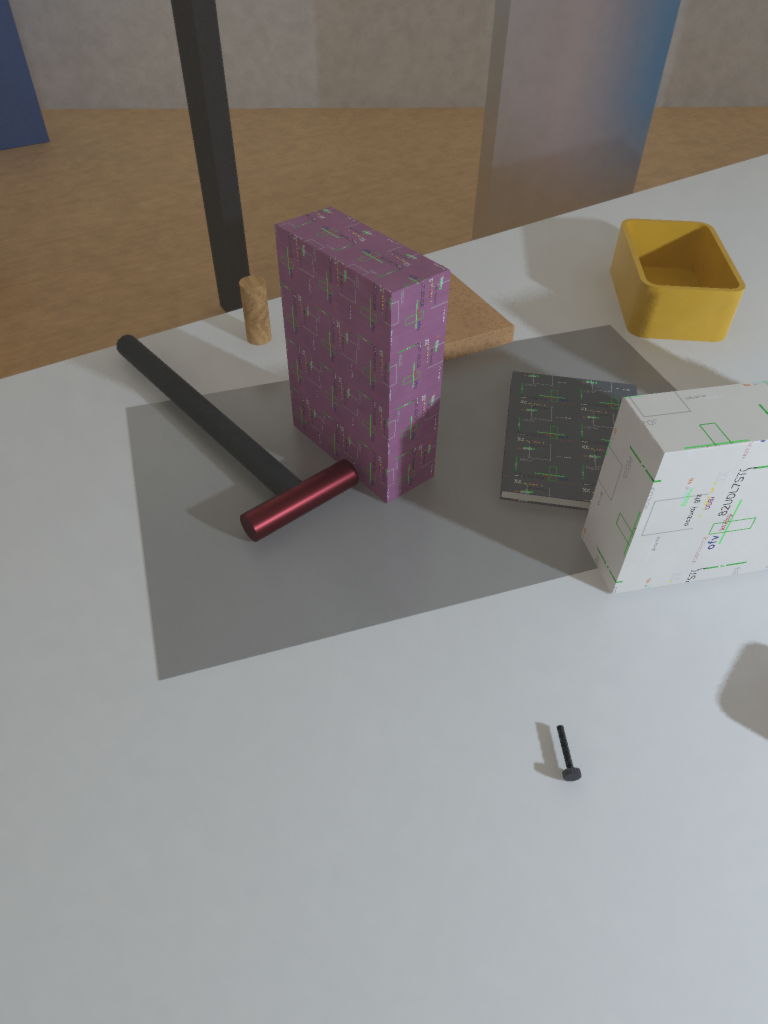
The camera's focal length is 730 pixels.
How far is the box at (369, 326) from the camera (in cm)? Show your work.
Real size ≈ 23.5 cm
Endpoints: (360, 222), (386, 502)
Apparent size = √((386 − 360)² + (502 − 222)²) = 281 px
Depth = focal length × real size ÷ apparent size = 730 × 23.5 ÷ 281 = 61.0 cm
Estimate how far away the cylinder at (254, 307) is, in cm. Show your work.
Real size ≈ 7.6 cm
Endpoints: (251, 276), (259, 344)
Apparent size = √((259 − 251)² + (344 − 276)²) = 68 px
Depth = focal length × real size ÷ apparent size = 730 × 7.6 ÷ 68 = 81.6 cm
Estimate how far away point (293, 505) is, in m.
0.622
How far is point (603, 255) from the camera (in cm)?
101.3
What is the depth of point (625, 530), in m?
0.548
